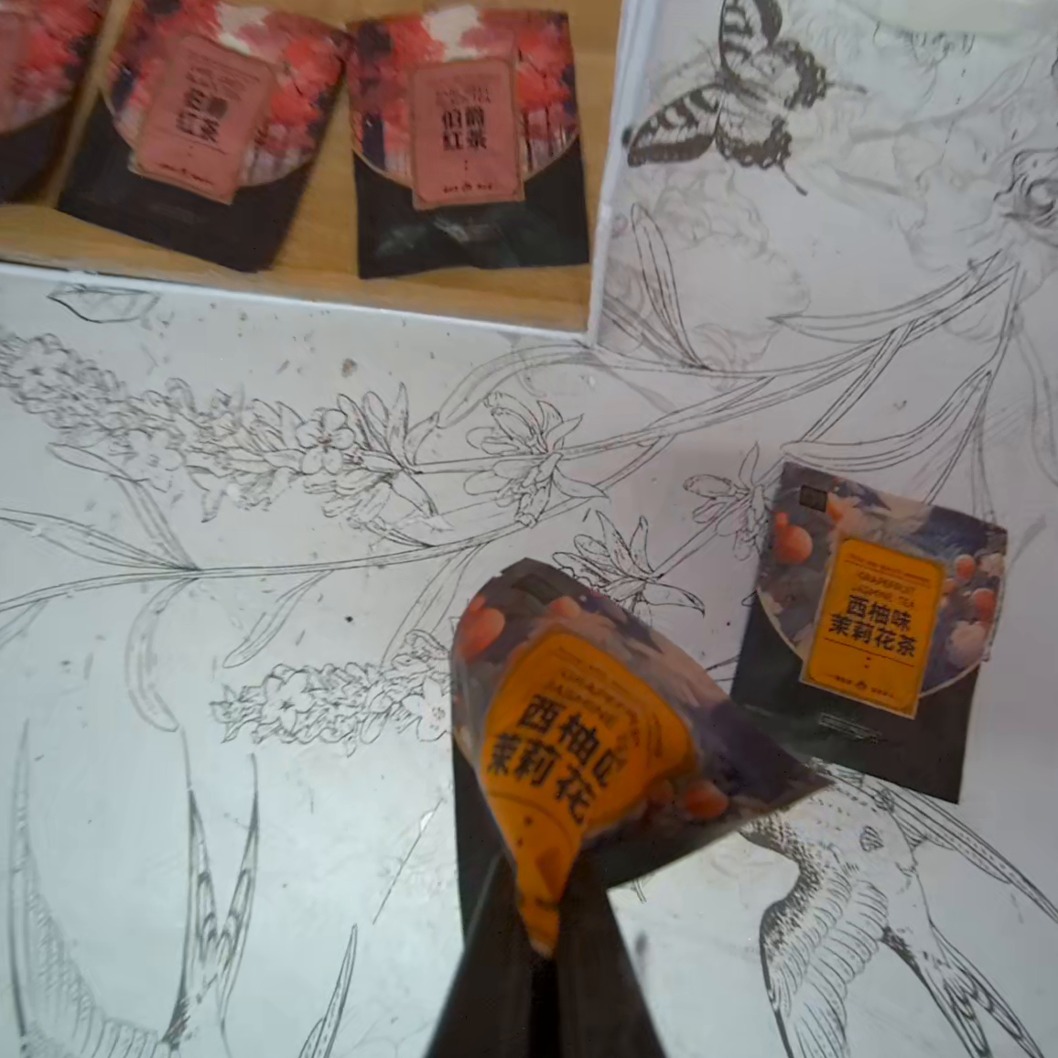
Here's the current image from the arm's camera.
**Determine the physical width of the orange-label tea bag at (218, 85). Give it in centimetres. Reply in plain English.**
A grasp on the orange-label tea bag at (218, 85) requires a jaw opening of about 3.6 centimetres.

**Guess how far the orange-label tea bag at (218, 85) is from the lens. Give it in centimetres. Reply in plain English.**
The camera is separated from the orange-label tea bag at (218, 85) by 21.7 centimetres.

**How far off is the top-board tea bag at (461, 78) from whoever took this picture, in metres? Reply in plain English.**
Measured from the camera, the top-board tea bag at (461, 78) is 0.217 metres away.

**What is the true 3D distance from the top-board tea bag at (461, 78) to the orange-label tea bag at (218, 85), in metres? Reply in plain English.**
The segment joining the top-board tea bag at (461, 78) and the orange-label tea bag at (218, 85) has a length of 0.086 metres.

